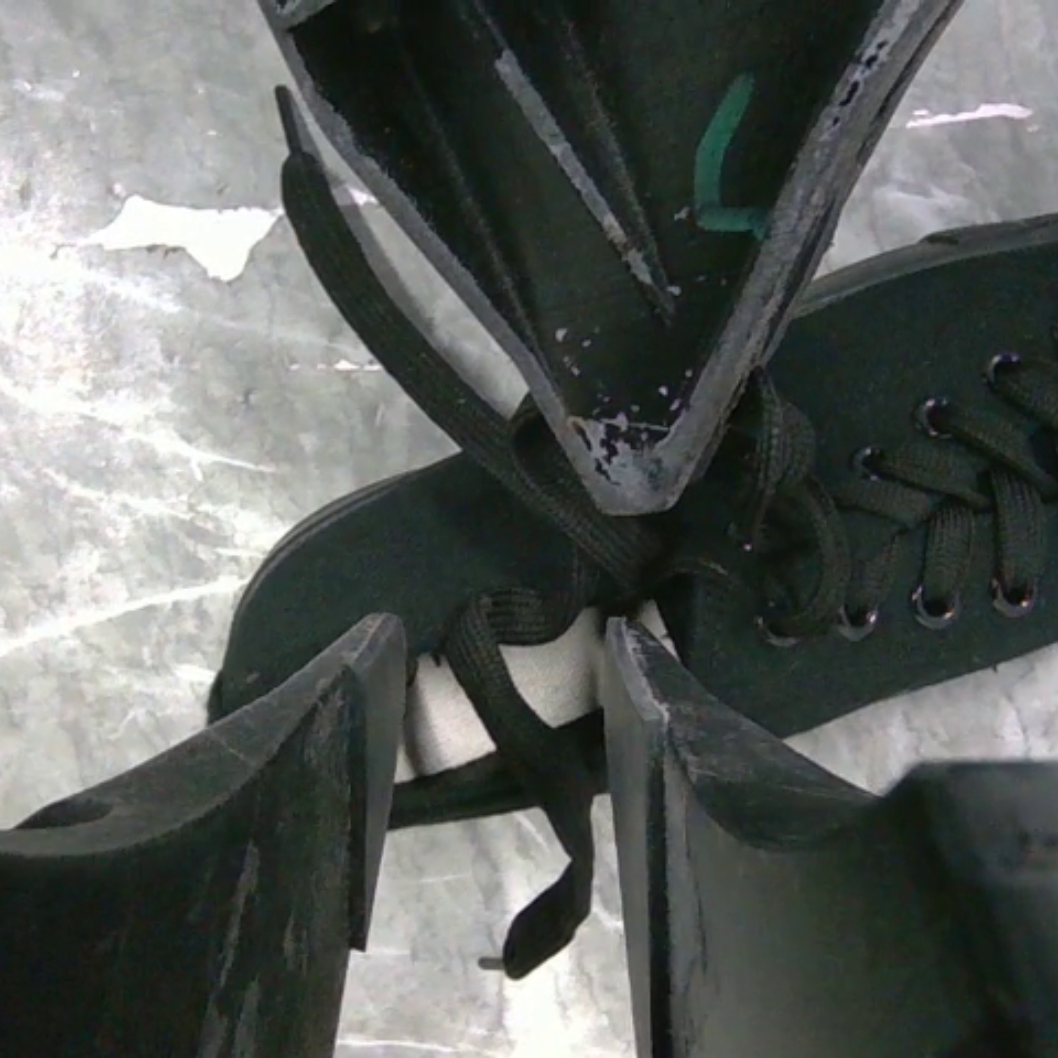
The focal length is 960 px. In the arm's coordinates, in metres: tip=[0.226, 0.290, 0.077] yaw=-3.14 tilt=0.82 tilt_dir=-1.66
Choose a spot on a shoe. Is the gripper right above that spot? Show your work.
Shoe: at (505, 122)
Going straight down, the gripper lands at: (494, 614)
Gap right in the image: about -0.001 m
Gap up in the image: about 0.066 m
Image right, in the arm's axes = (cos(yaw), sin(yaw)) = (cos(-3.14), sin(-3.14)) = (-1.000, -0.002)
Image up, in the arm's axes = (-sin(yaw), cos(yaw)) = (0.002, -1.000)
Move = gap right * image right + gap up * image up = -0.001 * (-1.000, -0.002) + 0.066 * (0.002, -1.000) = (0.001, -0.066) m
New position = tip + move = (0.226, 0.290) + (0.001, -0.066) = (0.227, 0.224) m
Distance to move = sqrt(0.001^2 + (-0.066)^2) = 0.066 m
Lined up (within 0.02 m)? 0.066 >= 0.02, so no
